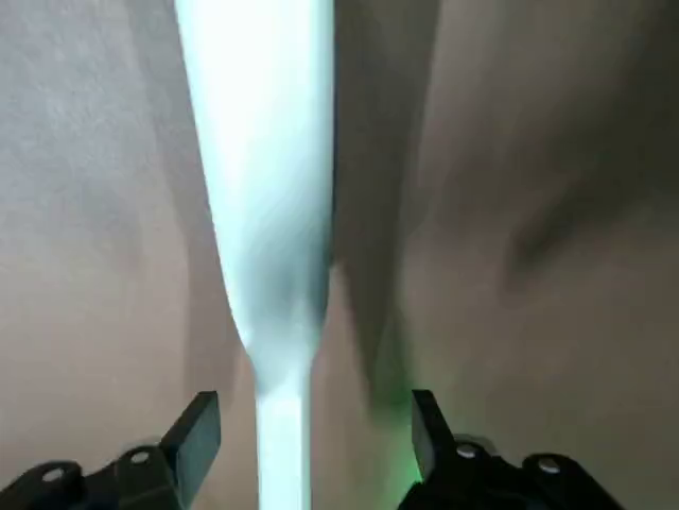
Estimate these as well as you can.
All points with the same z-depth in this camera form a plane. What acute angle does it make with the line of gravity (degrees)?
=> 57
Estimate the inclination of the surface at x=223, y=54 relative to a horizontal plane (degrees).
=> 14
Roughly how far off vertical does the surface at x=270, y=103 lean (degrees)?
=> 76
